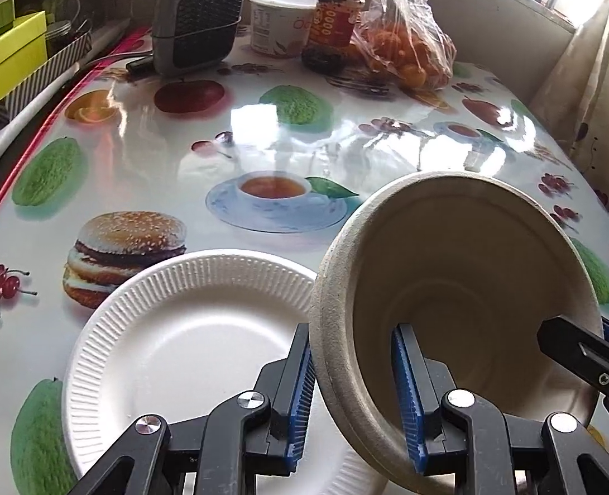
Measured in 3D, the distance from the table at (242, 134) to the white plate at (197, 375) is 22.4cm.
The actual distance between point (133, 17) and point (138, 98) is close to 41.0cm.
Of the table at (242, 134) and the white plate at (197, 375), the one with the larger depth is the table.
